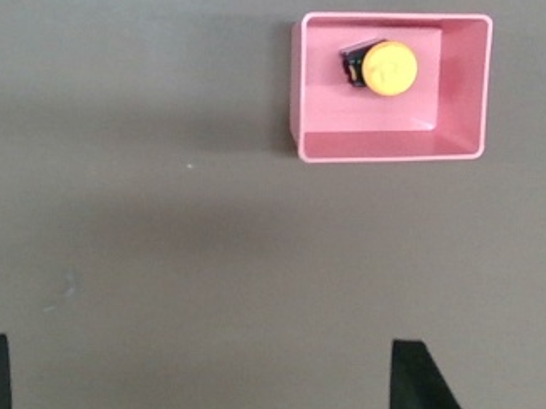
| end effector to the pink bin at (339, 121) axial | 38.6 cm |
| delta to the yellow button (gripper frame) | 11.4 cm right, 6.2 cm up and 30.4 cm forward |
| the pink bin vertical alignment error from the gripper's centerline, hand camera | 1.4 cm up |
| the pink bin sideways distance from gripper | 9.0 cm right |
